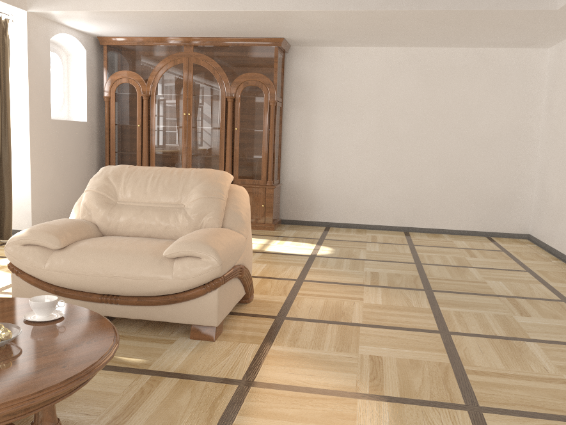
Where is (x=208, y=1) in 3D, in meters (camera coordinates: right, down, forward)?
(-0.71, -2.00, 5.40)

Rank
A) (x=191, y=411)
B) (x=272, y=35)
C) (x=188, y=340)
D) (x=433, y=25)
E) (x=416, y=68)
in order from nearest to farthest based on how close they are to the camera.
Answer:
1. (x=191, y=411)
2. (x=188, y=340)
3. (x=433, y=25)
4. (x=272, y=35)
5. (x=416, y=68)

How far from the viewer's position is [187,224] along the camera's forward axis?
11.7ft

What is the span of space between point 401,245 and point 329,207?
55.6 inches

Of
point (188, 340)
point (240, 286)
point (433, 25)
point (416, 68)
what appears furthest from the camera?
point (416, 68)

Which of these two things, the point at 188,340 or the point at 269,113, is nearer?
the point at 188,340

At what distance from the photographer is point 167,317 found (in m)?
3.14

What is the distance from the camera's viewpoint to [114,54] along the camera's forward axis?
7090mm

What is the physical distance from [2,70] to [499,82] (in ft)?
18.3

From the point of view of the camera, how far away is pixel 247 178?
7021 millimetres

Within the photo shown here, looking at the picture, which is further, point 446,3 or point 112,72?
point 112,72

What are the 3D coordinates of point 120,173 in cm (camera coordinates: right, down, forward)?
(-110, -26, 380)

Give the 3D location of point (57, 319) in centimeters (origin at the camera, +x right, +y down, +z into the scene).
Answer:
(-87, 41, 217)

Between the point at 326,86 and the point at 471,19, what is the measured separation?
223 centimetres

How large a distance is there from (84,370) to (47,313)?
540 mm

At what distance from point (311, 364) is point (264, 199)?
424 centimetres

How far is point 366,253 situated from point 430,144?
2.15 meters

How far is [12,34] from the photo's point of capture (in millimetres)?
5739

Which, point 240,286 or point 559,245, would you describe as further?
point 559,245

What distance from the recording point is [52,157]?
20.6 ft

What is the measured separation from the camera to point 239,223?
368 cm

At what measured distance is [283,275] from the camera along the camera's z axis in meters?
4.69

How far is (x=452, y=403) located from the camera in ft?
8.14
